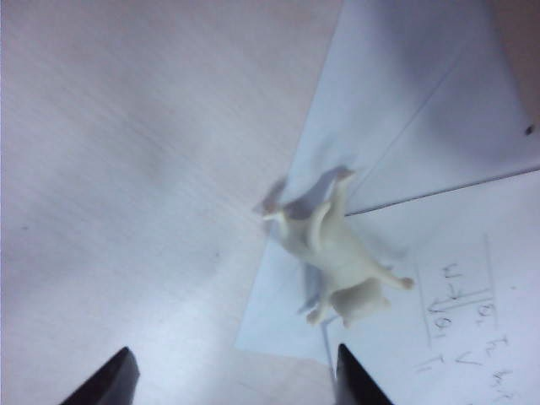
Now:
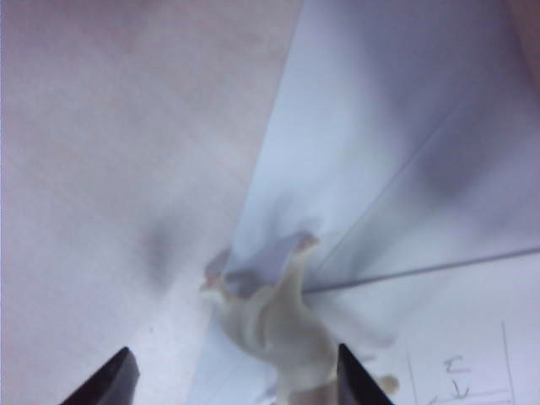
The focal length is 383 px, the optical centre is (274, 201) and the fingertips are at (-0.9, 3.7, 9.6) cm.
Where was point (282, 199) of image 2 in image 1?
[327, 140]
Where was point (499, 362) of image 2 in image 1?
[483, 268]
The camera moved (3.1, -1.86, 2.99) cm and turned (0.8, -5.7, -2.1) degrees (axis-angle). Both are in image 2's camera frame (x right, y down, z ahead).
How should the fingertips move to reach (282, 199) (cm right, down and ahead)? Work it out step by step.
In image 1: (327, 140)
Lens distortion: small
With the camera's turn undone = (327, 140) rotated by (-0.8, 5.7, 2.1) degrees = (369, 147)
Disparity in x = 369 - 282 = 87 px
Pixels from centre = 369 - 274 = 95 px
Depth = (focal length * move right - pixels from centre * move ahead) / disparity = (383 * 3.1 - 95 * 2.99) / 87 = (1187.3 - 284.05) / 87 = 903.25 / 87 = 10.4 cm
Right of the camera = (x - centre x) * depth / focal length = (282 - 274) * 10.4 / 383 = 0.2 cm
Down from the camera = (y - centre y) * depth / focal length = (199 - 201) * 10.4 / 383 = -0.1 cm
Offset = (right, down, depth) - fingertips = (0.2, -0.1, 10.4) - (-0.9, 3.7, 9.6) = (1.1, -3.8, 0.8) cm
Would closing now pinch that exact spot? no
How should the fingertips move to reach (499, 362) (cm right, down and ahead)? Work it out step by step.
In image 1: (483, 268)
Lens distortion: small
With the camera's turn undone = (483, 268) rotated by (-0.8, 5.7, 2.1) degrees = (533, 287)
Disparity in y = 287 - 362 = -75 px
Pixels from centre = 287 - 201 = 86 px
Depth = (focal length * move down - pixels from centre * move ahead) / disparity = (383 * (-1.86) - 86 * 2.99) / (-75) = (-712.38 - 257.14) / (-75) = -969.52 / (-75) = 12.9 cm
Right of the camera = (x - centre x) * depth / focal length = (499 - 274) * 12.9 / 383 = 7.6 cm
Down from the camera = (y - centre y) * depth / focal length = (362 - 201) * 12.9 / 383 = 5.4 cm
Offset = (right, down, depth) - fingertips = (7.6, 5.4, 12.9) - (-0.9, 3.7, 9.6) = (8.5, 1.7, 3.3) cm
Would closing now pinch that exact spot? no
